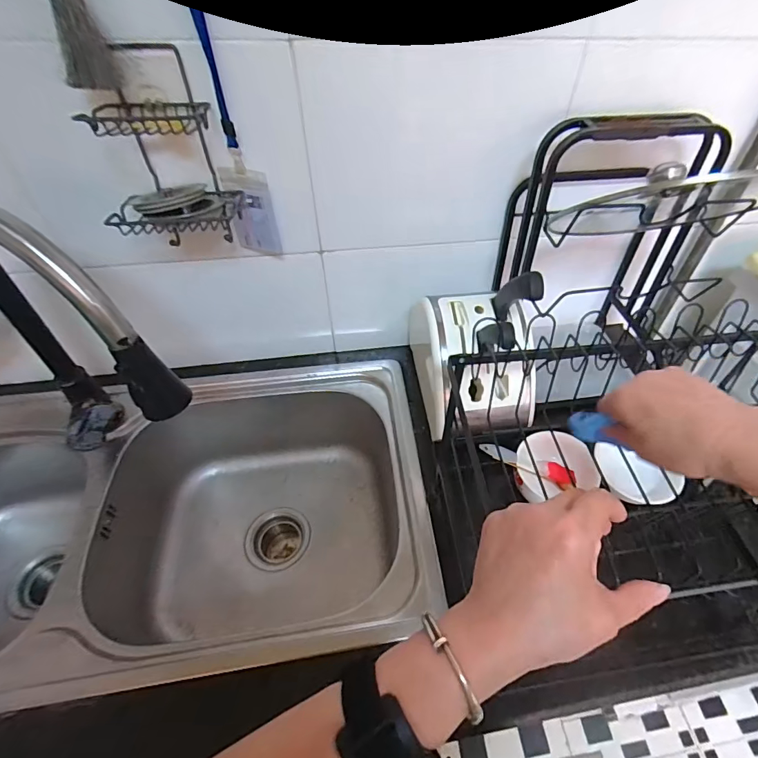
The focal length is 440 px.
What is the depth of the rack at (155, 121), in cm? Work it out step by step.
Edge pixels: (114, 42), (178, 247)
True span ~ 24.2 cm
Span in pixels = sqrt((178 - 114)**2 + (247 - 42)**2) = 215 px
Depth = focal length * true span / span in pixels = 440 * 24.2 / 215 = 49.5 cm
